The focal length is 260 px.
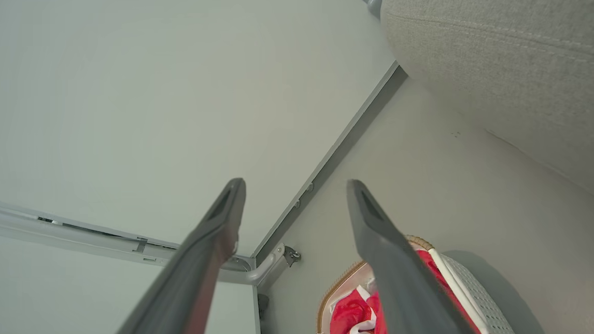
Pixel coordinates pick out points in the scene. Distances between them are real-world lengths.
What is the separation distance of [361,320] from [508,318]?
0.219 meters

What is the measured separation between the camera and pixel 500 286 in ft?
1.321

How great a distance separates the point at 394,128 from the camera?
711mm

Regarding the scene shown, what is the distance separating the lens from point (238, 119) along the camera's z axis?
693 millimetres

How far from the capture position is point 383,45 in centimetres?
65.8

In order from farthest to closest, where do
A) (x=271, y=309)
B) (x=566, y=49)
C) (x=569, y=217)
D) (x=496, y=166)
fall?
(x=271, y=309)
(x=496, y=166)
(x=569, y=217)
(x=566, y=49)

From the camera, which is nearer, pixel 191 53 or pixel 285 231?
pixel 191 53

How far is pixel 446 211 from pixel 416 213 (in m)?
0.067

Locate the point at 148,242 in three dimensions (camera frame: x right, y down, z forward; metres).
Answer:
(-0.525, 0.268, 0.876)

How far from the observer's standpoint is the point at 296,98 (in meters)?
0.693

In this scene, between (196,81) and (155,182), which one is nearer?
(196,81)

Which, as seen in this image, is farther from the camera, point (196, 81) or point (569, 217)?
point (196, 81)

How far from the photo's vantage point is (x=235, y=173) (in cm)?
78.7

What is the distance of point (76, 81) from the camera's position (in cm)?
55.2

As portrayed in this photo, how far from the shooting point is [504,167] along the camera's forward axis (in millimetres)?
457

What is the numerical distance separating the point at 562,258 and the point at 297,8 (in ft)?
2.136

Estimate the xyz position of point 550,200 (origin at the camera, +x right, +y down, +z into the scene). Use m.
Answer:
(0.384, 0.051, 0.387)

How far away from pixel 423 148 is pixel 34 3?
34.73 inches

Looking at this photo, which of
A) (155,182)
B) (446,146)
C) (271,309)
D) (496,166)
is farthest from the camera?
(271,309)

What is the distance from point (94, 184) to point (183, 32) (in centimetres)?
51.0

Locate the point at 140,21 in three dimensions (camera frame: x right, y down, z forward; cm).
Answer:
(-33.6, -31.4, 52.3)

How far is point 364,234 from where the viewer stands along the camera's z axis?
86 millimetres

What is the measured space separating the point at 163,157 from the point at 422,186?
67.7 centimetres
